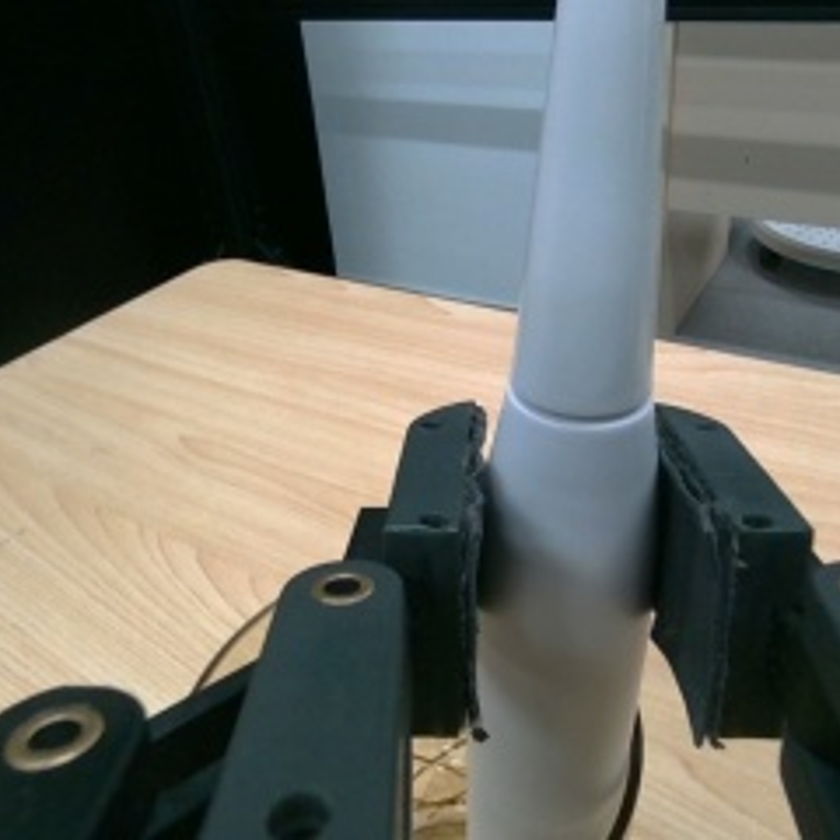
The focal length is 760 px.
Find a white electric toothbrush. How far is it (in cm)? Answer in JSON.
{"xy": [565, 614], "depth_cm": 9.2}
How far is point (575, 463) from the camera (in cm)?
8.6
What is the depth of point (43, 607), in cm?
28.5
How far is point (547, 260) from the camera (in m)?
0.08
